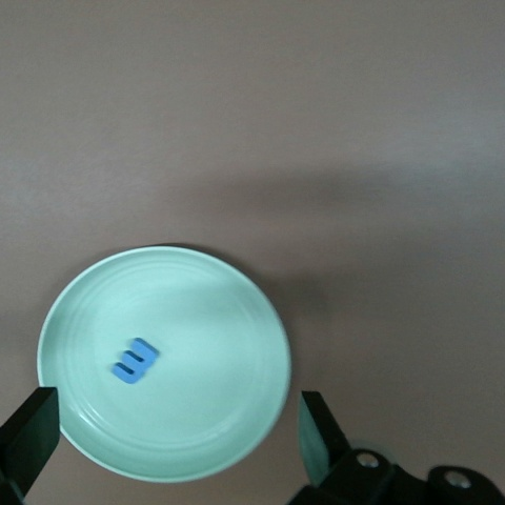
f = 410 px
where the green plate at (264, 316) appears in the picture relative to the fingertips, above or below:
Above.
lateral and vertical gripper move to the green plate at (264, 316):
Right 0.06 meters, then up 0.00 meters.
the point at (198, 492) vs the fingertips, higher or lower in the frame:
Lower.
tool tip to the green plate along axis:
0.16 meters.
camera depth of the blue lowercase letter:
0.34 meters.
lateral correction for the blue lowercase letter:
Left.
